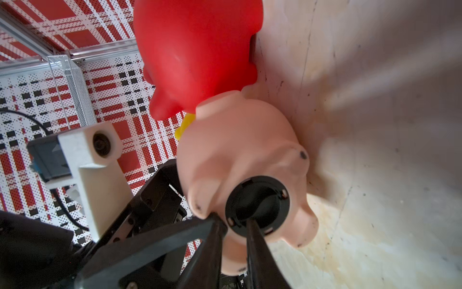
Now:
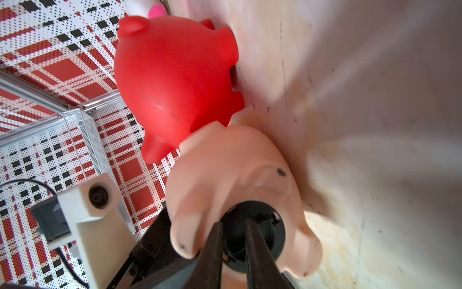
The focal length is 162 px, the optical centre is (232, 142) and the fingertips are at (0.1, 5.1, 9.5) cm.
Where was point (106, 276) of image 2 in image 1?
[105, 221]
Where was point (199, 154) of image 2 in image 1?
[219, 122]
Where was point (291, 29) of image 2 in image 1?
[327, 2]
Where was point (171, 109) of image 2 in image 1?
[189, 68]
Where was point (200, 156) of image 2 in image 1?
[220, 124]
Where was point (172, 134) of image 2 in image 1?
[186, 93]
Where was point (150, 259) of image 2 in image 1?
[149, 212]
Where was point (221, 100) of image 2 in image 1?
[238, 69]
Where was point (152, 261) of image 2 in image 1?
[149, 214]
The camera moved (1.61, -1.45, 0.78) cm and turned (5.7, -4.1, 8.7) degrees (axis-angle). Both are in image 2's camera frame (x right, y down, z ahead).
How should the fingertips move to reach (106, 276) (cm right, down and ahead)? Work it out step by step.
In image 1: (105, 221)
Lens distortion: small, but non-square pixels can throw off triangulation
Depth ≈ 13.2 cm
Right of the camera ≈ -10.3 cm
Down from the camera ≈ 10.3 cm
Offset = (right, down, depth) - fingertips = (-10.3, 10.3, 13.2) - (0.1, 5.1, 9.5) = (-10.4, 5.2, 3.7) cm
Between the fingers? no
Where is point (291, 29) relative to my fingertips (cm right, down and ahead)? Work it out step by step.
In image 1: (327, 2)
Lens distortion: small, but non-square pixels can throw off triangulation
Depth ≈ 7.6 cm
Right of the camera ≈ 2.8 cm
Down from the camera ≈ -5.0 cm
Offset = (right, down, depth) - fingertips = (2.8, -5.0, 7.6) - (0.1, 5.1, 9.5) = (2.7, -10.1, -1.9) cm
Between the fingers? no
